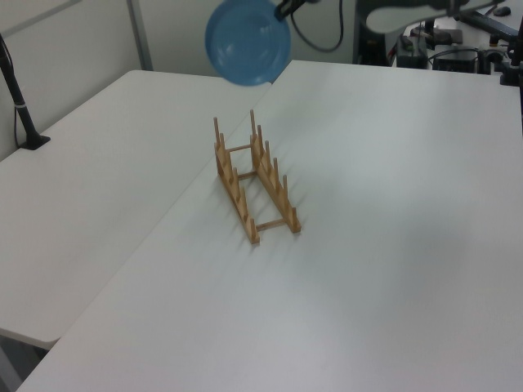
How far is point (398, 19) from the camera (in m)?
0.875
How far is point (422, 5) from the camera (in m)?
0.849
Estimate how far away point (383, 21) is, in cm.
88.1
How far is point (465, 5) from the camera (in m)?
0.840
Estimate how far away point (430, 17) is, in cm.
87.5
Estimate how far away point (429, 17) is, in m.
0.875
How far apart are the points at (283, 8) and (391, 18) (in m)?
0.256
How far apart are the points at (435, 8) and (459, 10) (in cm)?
4.2
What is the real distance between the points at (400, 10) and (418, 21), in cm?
5.1
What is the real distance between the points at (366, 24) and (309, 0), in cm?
16.4
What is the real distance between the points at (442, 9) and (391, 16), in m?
0.085
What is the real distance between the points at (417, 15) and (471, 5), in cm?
8.7
